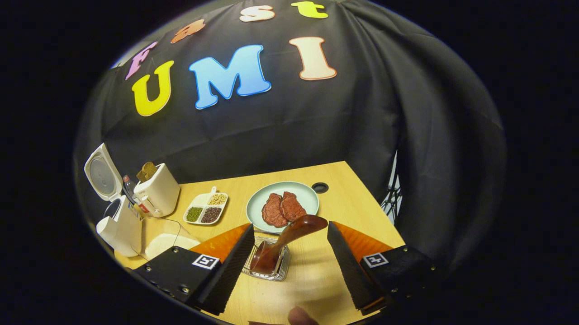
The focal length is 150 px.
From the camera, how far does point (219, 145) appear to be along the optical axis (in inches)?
23.62

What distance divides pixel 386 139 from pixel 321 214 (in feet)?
1.575

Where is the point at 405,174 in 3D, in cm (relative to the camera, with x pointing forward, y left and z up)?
(49.7, -51.8, -4.4)

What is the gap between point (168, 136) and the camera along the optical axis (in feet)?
1.714

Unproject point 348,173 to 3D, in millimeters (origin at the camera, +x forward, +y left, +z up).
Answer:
(486, -206, -33)

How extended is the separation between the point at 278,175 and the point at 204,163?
389 mm

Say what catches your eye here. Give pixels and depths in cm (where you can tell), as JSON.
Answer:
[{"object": "small clear chopstick holder", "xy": [282, 269]}, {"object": "wooden spoon", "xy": [285, 241], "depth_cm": 15.5}, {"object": "white toaster", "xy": [156, 189]}, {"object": "small bottle", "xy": [131, 187]}, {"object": "cooker", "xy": [115, 225]}]

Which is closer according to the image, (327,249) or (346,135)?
(327,249)

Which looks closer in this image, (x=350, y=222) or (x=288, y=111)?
(x=350, y=222)

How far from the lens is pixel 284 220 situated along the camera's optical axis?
13.12 inches

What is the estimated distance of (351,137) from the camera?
24.23 inches

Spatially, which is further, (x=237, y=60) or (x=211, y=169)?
(x=211, y=169)

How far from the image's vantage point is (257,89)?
514mm

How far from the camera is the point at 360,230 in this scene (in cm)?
27.5

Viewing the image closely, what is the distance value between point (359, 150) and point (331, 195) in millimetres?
337

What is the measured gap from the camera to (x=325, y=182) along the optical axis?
0.466 meters

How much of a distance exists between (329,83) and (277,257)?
673mm

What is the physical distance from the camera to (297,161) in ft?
2.193
